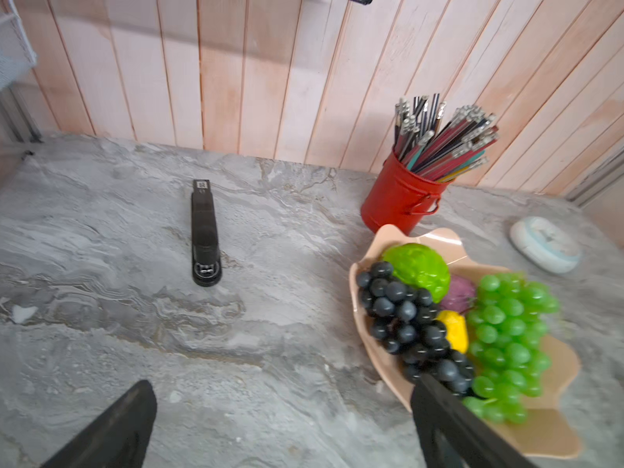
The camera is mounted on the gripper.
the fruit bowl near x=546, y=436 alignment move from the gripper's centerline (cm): 24.7 right, 17.2 down
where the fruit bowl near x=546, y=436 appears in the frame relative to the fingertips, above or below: below
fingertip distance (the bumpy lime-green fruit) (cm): 25.7
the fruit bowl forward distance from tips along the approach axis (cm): 7.7
